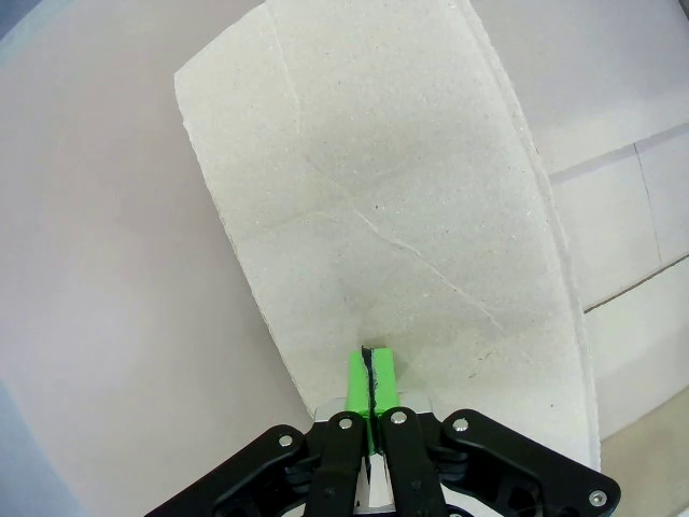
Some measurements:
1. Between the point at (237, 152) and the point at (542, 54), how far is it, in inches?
~7.7 in
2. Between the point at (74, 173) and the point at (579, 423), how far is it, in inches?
~13.5 in
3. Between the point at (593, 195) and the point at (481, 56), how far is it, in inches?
~6.2 in
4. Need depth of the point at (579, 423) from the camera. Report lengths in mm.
~133 mm
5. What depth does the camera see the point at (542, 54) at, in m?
~0.199 m
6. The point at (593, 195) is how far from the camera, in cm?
~21.4 cm
